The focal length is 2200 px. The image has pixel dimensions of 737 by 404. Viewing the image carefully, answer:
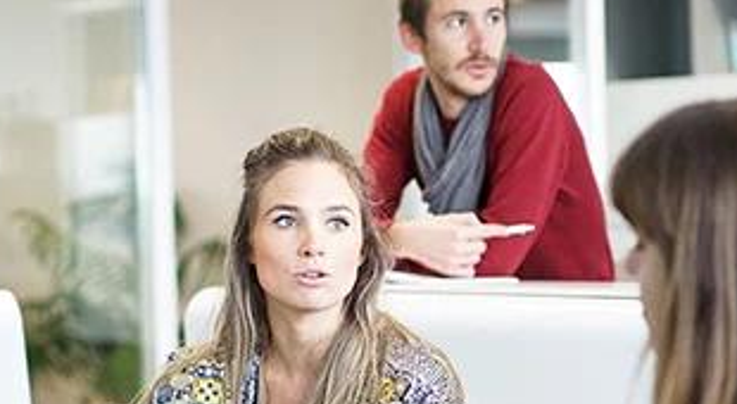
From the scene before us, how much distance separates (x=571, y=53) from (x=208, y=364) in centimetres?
390

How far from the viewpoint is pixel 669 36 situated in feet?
22.3

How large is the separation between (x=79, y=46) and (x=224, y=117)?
2920mm

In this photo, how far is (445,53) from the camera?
146 inches

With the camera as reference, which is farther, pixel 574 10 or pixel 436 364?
pixel 574 10

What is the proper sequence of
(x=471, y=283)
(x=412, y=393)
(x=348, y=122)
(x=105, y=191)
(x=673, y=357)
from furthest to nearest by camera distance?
1. (x=348, y=122)
2. (x=105, y=191)
3. (x=471, y=283)
4. (x=412, y=393)
5. (x=673, y=357)

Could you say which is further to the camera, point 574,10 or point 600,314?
point 574,10

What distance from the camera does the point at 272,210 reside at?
2.84 m

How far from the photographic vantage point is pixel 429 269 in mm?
3440

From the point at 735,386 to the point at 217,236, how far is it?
6936 mm

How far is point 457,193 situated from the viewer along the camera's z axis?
370cm

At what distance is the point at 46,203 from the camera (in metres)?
5.58

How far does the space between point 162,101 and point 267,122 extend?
8.35 ft

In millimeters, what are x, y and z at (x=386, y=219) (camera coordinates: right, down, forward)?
(29, 30, 3655)

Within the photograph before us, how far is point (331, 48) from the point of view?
7940 millimetres

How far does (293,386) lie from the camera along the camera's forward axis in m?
2.82

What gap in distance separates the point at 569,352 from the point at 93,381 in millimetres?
2953

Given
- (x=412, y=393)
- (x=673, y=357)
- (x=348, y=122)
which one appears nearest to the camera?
(x=673, y=357)

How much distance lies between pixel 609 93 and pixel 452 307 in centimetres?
365

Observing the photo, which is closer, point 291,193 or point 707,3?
point 291,193

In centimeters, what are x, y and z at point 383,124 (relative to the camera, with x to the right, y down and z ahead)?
(3, -14, 393)

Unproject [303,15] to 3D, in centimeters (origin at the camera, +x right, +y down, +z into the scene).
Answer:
(-24, -68, 810)

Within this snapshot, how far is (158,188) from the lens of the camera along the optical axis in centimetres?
579
